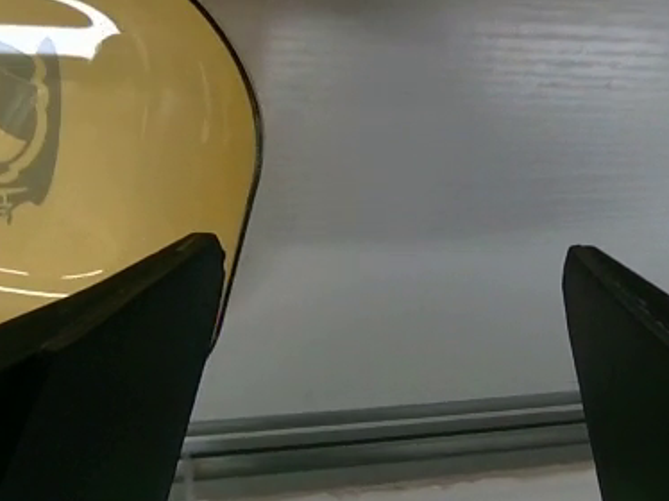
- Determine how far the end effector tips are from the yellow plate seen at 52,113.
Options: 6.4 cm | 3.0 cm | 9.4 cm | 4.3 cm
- 9.4 cm
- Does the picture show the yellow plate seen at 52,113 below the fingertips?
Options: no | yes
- no
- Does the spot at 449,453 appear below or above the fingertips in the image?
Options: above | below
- below
